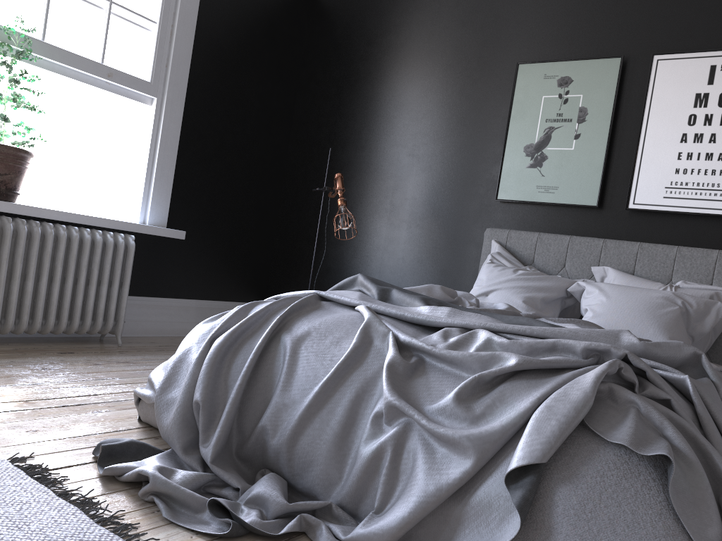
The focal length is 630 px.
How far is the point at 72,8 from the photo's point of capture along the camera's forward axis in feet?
14.0

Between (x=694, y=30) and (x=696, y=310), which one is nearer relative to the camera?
(x=696, y=310)

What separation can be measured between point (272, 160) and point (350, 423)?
439 centimetres

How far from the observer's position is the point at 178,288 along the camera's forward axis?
5414 millimetres

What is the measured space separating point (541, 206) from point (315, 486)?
3252 mm

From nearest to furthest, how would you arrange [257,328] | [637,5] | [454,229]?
[257,328]
[637,5]
[454,229]

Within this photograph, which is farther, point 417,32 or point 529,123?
point 417,32

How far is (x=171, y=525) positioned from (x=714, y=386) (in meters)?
1.75

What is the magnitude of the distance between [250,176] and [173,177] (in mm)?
868

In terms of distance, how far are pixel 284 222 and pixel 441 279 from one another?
187cm

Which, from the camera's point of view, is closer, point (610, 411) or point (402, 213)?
point (610, 411)

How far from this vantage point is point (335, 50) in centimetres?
598

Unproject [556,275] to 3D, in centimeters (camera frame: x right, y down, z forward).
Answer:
(138, -6, 441)

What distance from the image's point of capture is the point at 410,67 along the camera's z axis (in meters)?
5.46

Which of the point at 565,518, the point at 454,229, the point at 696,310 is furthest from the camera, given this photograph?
the point at 454,229

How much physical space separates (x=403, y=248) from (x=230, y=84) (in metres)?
2.12

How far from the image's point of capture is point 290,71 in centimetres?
613

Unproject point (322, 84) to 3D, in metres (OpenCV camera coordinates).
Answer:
(-0.37, -1.92, 6.05)

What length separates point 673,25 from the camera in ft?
13.9

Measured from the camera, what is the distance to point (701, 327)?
140 inches

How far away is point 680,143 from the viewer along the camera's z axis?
13.5 ft

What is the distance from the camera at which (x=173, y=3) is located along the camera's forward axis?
486cm

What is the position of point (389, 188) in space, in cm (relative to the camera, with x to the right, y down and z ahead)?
(25, -83, 551)
